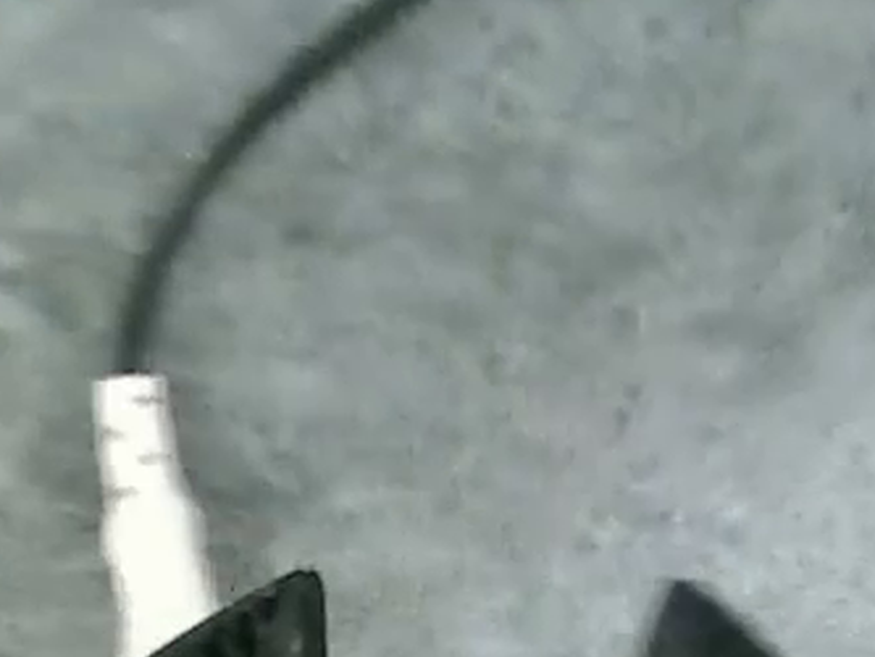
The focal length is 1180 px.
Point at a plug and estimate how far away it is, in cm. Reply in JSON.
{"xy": [145, 503], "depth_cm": 15.8}
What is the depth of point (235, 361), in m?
0.158
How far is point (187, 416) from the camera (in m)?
0.159
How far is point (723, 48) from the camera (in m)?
0.160
